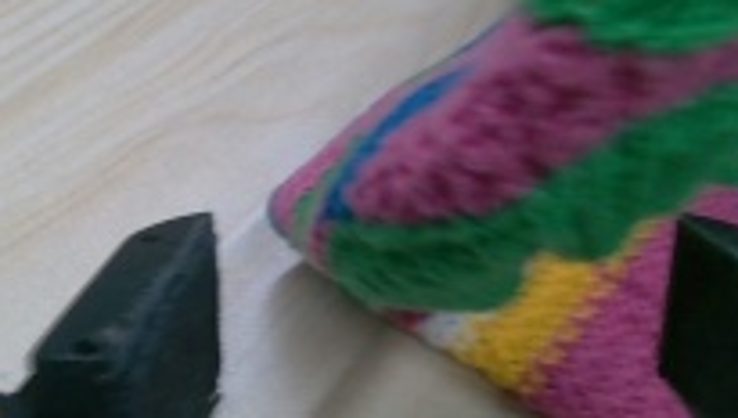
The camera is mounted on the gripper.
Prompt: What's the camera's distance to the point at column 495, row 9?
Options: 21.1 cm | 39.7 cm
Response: 21.1 cm

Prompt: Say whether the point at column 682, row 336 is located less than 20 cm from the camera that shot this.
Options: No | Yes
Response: Yes

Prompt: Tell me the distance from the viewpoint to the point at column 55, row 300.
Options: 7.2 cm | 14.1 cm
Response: 14.1 cm

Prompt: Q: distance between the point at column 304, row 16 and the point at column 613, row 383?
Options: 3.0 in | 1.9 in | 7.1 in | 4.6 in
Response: 4.6 in

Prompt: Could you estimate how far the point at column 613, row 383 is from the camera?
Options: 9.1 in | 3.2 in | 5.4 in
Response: 5.4 in

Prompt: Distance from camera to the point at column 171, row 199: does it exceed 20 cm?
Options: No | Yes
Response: No

